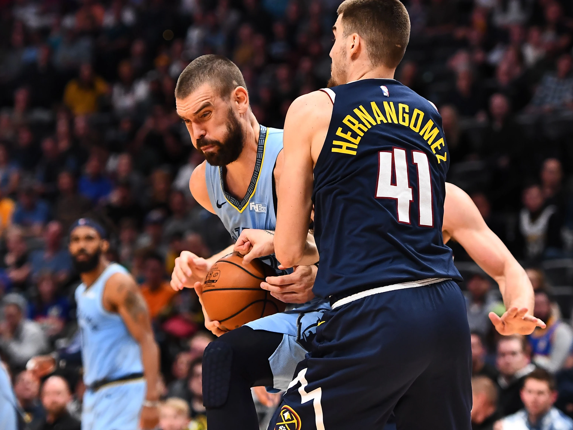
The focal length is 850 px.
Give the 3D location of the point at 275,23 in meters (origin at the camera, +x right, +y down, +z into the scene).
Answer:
(-0.21, -3.73, 16.51)

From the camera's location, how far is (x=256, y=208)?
413 cm

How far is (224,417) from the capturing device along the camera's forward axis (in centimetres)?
356

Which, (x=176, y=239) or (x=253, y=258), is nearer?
(x=253, y=258)

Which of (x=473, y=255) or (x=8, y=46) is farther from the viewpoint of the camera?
(x=8, y=46)

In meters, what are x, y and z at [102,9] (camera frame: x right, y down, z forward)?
(-4.20, -4.71, 19.55)

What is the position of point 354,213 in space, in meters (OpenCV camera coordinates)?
(0.26, -0.01, 3.26)

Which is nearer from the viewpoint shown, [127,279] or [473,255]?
[473,255]

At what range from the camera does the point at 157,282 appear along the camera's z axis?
1149 cm

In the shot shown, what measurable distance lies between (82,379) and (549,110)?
7439mm

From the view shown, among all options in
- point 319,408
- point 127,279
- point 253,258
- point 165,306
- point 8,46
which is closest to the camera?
point 319,408

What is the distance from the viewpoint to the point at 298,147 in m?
3.36

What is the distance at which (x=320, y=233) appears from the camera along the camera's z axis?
341cm

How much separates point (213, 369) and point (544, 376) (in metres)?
4.36

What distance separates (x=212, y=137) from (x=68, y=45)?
15475 mm

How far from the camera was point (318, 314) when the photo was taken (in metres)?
3.79

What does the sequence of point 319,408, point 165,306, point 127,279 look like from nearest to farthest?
point 319,408 → point 127,279 → point 165,306

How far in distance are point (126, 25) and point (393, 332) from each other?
16491 millimetres

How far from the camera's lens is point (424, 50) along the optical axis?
1490 cm

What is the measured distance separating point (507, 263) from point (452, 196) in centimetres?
41

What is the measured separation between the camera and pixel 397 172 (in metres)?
3.28

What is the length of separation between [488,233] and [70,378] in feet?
21.1

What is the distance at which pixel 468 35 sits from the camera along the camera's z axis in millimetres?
14546
